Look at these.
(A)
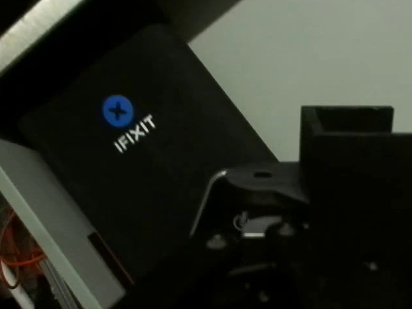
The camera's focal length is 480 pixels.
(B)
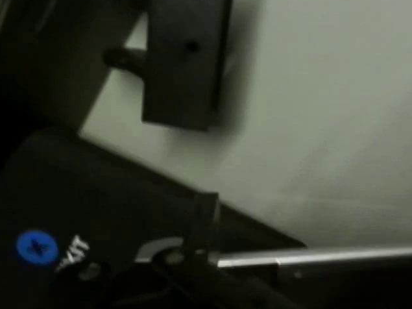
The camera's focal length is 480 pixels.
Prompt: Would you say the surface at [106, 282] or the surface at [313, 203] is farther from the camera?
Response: The surface at [313, 203].

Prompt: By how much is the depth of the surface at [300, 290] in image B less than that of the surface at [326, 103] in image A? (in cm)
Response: 6.6 cm.

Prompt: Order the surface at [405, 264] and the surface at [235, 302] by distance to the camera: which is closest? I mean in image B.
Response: The surface at [235, 302].

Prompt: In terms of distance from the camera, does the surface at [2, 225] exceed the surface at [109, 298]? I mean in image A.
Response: Yes.

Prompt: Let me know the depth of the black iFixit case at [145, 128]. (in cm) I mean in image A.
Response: 32.9 cm.

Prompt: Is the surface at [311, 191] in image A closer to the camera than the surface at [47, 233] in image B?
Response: Yes.

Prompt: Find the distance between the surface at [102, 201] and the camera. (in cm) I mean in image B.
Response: 26.0 cm.

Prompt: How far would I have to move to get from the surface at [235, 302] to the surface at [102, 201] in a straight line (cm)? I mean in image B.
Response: 18.0 cm.

